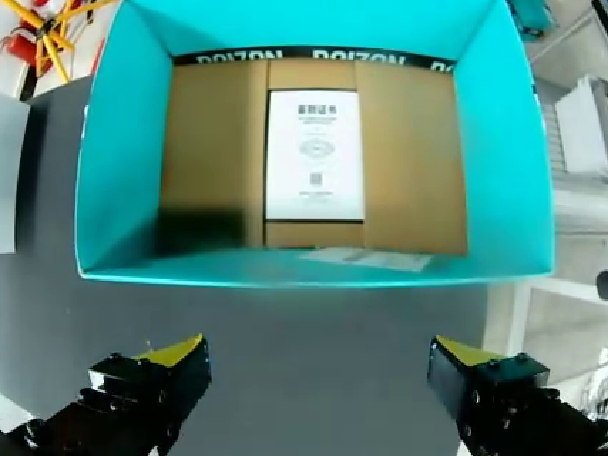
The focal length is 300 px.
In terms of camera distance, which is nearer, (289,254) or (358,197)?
(289,254)

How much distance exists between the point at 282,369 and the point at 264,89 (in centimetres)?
35.3

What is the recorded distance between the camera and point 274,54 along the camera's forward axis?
339 millimetres

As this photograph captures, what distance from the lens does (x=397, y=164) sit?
34.0 cm

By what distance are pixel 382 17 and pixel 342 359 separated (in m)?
0.404

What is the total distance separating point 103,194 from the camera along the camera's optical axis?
0.237 m

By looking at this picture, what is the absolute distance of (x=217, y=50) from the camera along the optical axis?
327mm

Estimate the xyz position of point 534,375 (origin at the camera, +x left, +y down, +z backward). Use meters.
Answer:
(-0.065, 0.042, -0.059)

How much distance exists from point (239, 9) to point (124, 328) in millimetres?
431

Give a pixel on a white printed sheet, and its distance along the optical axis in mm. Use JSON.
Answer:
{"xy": [312, 153], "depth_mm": 348}

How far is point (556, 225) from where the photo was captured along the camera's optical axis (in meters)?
0.946

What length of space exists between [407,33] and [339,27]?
0.079m

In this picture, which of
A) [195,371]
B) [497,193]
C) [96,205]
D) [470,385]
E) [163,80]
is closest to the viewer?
[470,385]

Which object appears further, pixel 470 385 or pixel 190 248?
pixel 190 248

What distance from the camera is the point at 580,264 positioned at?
0.948 m

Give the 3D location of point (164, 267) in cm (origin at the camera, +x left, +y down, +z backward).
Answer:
(12.3, 3.3, -24.3)

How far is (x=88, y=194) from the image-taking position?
214 millimetres

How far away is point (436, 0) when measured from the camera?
8.81 inches
